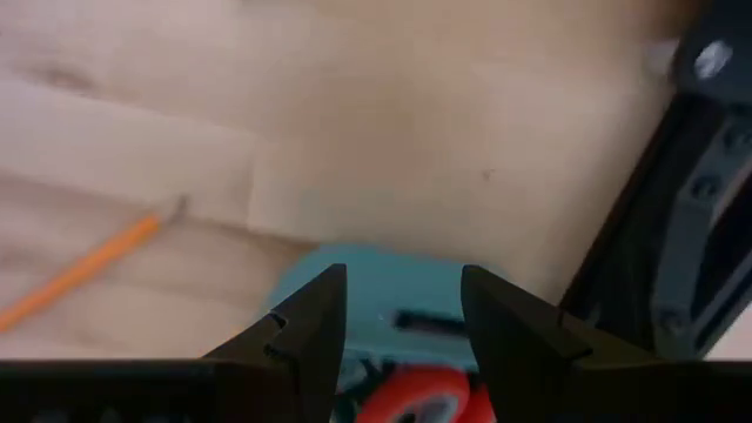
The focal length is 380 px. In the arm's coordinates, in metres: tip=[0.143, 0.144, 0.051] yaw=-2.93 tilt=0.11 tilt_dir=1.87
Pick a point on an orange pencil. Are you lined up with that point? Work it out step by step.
Orange pencil: pixel (81, 273)
Where the gripper would land: (395, 187)
Error right in the picture ≈ -0.150 m
Error up in the picture ≈ -0.043 m
Picture right, in the arm's axes = (cos(yaw), sin(yaw)) = (cos(-2.93), sin(-2.93)) = (-0.978, -0.210)
Picture up, in the arm's axes = (-sin(yaw), cos(yaw)) = (0.210, -0.978)
Move = error right × picture right + error up × picture up = -0.150 × (-0.978, -0.210) + (-0.043) × (0.210, -0.978) = (0.138, 0.074) m
New position = tip + move = (0.143, 0.144) + (0.138, 0.074) = (0.281, 0.218) m
Length of the move = √(0.138² + 0.074²) = 0.157 m
Lined up (within 0.02 m)? 0.157 ≥ 0.02, so no
